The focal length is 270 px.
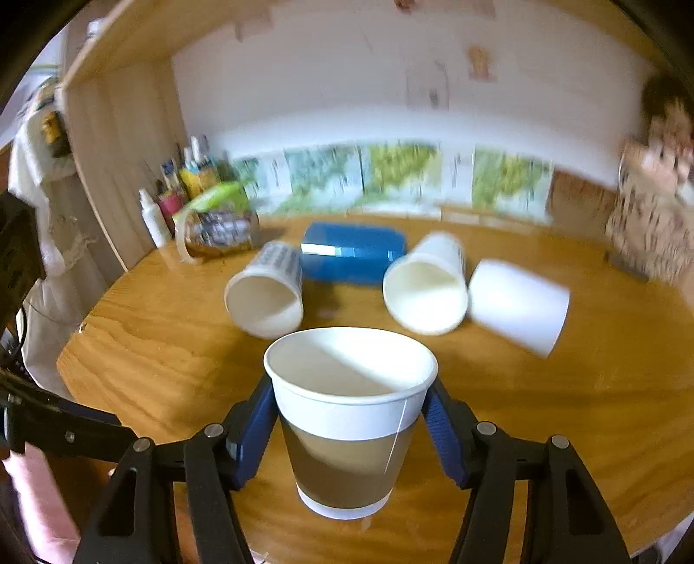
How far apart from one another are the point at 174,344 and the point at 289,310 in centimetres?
14.8

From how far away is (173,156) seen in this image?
0.43 m

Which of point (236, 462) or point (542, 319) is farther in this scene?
point (542, 319)

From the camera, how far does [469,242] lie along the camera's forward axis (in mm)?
330

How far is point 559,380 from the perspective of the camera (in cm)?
17.7

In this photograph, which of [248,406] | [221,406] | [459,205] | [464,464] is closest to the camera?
[464,464]

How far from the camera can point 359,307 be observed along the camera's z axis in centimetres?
26.3

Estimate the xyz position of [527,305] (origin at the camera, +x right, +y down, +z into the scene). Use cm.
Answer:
(13.8, -0.1, 18.1)

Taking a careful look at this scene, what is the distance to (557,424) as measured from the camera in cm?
15.1

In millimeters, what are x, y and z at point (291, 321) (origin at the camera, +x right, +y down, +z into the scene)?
(-54, 13, 236)

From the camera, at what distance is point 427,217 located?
0.39m

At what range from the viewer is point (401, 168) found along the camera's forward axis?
0.43m

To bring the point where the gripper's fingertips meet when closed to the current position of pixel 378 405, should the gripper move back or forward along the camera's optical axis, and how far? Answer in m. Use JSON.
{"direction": "back", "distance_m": 0.053}

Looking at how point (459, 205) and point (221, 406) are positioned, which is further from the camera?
point (459, 205)

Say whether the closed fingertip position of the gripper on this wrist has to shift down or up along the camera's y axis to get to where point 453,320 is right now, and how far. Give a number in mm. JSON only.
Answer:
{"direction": "up", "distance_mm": 25}

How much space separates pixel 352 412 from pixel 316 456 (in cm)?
3.0

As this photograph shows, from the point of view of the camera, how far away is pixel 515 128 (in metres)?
0.31

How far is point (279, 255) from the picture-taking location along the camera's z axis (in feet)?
0.79

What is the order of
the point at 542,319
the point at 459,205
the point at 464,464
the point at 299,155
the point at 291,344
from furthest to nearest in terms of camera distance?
the point at 299,155, the point at 459,205, the point at 542,319, the point at 291,344, the point at 464,464

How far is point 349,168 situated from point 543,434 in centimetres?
49.2

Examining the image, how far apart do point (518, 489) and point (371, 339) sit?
152 millimetres

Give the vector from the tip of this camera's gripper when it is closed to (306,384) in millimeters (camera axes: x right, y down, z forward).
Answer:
(-22, -1, -10)

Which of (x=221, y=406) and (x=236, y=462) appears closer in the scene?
(x=236, y=462)

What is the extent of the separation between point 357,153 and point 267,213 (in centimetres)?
19.7

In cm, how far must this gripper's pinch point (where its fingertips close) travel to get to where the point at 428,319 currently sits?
12.0

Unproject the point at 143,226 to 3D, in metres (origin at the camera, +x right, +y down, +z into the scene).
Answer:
(-0.432, -0.167, 0.413)

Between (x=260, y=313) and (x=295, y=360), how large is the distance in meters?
0.14
